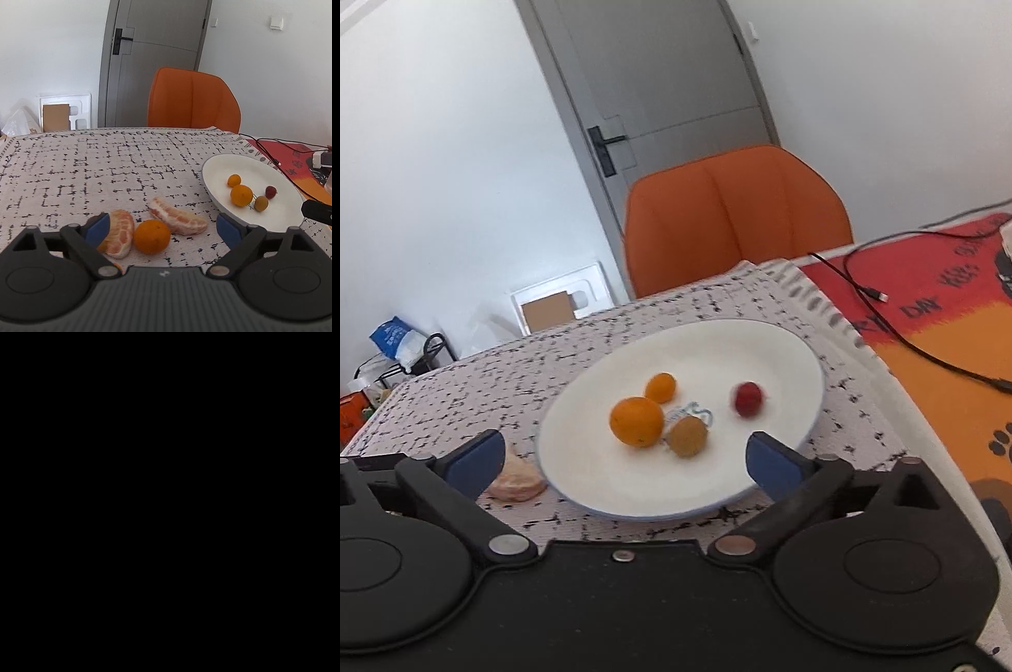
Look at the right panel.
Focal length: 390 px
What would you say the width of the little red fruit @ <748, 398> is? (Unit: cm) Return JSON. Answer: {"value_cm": 2.4}
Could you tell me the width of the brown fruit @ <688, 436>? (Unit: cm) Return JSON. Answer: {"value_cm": 2.8}
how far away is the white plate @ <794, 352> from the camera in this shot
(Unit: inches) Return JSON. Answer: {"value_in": 10.3}
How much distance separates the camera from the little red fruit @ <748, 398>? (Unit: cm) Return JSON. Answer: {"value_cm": 25.2}
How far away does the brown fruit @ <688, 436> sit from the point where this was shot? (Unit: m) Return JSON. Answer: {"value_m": 0.245}
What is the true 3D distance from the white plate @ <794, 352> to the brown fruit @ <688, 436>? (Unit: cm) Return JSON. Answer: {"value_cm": 9.9}
